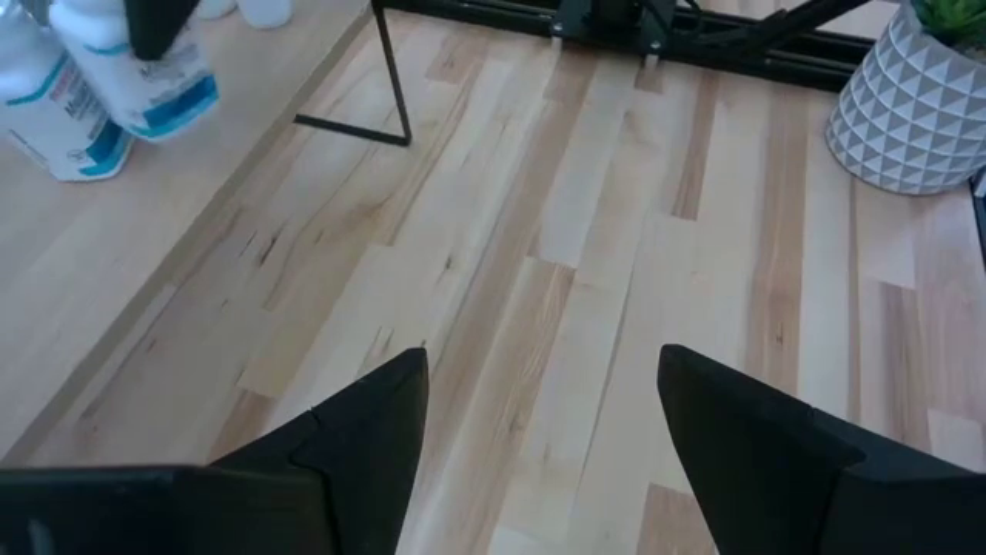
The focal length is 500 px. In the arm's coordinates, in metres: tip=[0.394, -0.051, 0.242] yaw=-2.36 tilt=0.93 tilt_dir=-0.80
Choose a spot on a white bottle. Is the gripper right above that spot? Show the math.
White bottle: at (56, 124)
Going straight down, the gripper lands at: (509, 526)
Gap right in the image ≈ -0.232 m
Gap up in the image ≈ 0.158 m
Image right, in the arm's axes = (cos(yaw), sin(yaw)) = (cos(-2.36), sin(-2.36)) = (-0.710, -0.704)
Image up, in the arm's axes = (-sin(yaw), cos(yaw)) = (0.704, -0.710)
Move = gap right × image right + gap up × image up = -0.232 × (-0.710, -0.704) + 0.158 × (0.704, -0.710) = (0.276, 0.051) m
Target = tip + move = (0.394, -0.051) + (0.276, 0.051) = (0.670, 0.000) m
Length of the move = √(0.276² + 0.051²) = 0.281 m
Lined up (within 0.02 m)? 0.281 ≥ 0.02, so no
